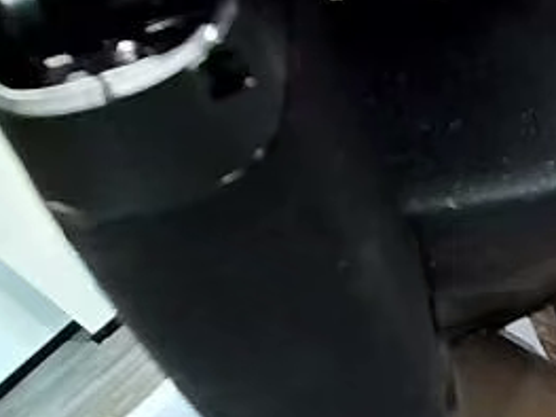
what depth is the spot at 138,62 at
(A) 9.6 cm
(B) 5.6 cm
B
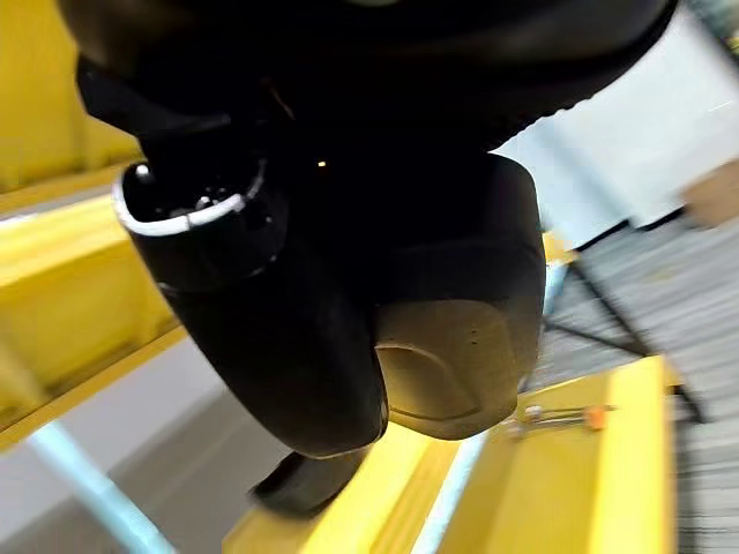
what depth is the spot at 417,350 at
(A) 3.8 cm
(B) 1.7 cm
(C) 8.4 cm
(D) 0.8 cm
C
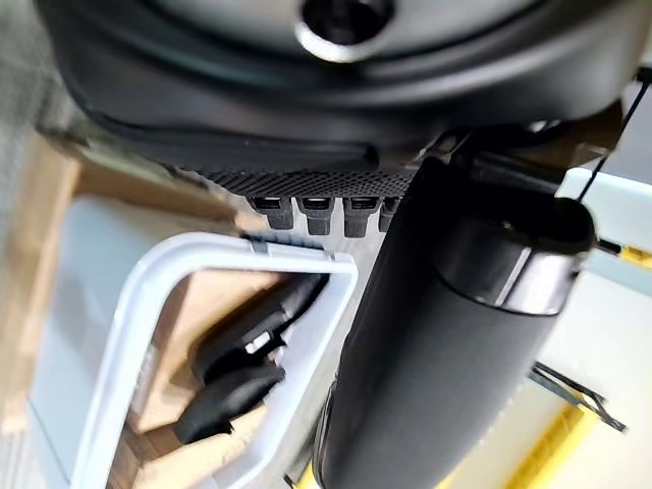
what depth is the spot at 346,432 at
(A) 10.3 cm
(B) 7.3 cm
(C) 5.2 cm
B
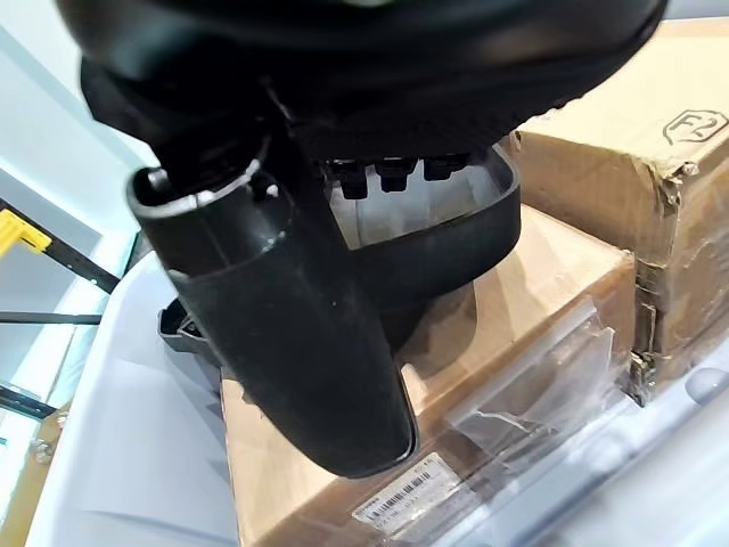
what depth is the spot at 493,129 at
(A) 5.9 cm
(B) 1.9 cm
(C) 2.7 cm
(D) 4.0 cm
A
